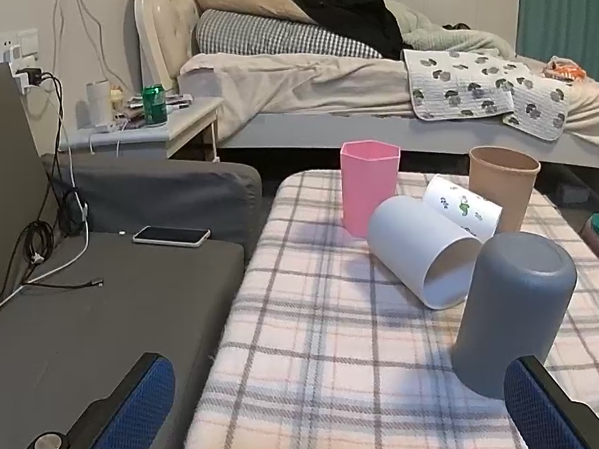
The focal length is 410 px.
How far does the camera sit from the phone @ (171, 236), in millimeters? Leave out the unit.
812
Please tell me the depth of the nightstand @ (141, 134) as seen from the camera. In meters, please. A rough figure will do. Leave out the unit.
0.97
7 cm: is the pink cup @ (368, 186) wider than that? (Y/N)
N
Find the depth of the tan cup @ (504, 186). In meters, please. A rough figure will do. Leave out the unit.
0.43
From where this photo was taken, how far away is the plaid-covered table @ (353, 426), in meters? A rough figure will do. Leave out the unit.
0.24
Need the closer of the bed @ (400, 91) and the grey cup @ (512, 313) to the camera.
grey cup
